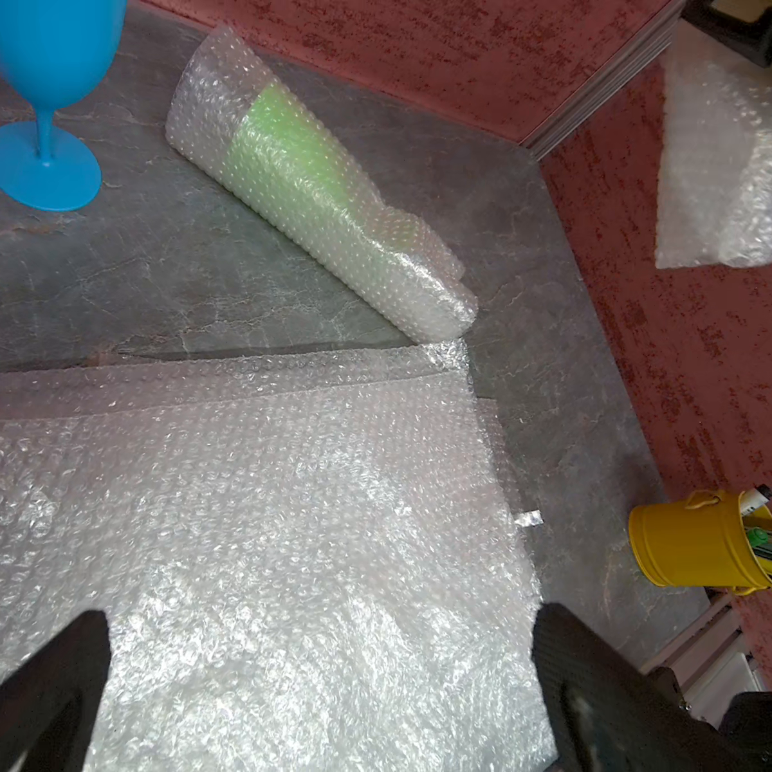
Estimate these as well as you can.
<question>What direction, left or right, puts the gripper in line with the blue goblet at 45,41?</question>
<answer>To line up with the blue goblet at 45,41, the gripper must shift left.</answer>
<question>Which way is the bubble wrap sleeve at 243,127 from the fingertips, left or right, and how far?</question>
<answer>The lateral shift required before the jaws line up with the bubble wrap sleeve at 243,127 is 6.2 cm to the left.</answer>
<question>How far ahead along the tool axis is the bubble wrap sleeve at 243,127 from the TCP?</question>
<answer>The approach depth from the fingertips to the bubble wrap sleeve at 243,127 is about 32.6 cm.</answer>
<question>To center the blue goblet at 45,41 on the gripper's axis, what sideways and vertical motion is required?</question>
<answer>Aligning the claw with the blue goblet at 45,41 in the gripper's own frame takes 13.9 cm to the left and 13.3 cm up.</answer>
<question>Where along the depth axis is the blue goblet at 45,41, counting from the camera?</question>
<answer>The distance from the camera to the blue goblet at 45,41 is 21.7 cm.</answer>
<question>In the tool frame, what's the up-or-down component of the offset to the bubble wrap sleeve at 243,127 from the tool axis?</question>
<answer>In the wrist camera image, the vertical offset of the bubble wrap sleeve at 243,127 from the gripper's pointing line is 10.2 cm up.</answer>
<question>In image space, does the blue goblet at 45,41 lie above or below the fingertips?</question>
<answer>In the frame, the blue goblet at 45,41 is above the fingertips.</answer>
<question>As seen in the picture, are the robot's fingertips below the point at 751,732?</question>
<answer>No.</answer>
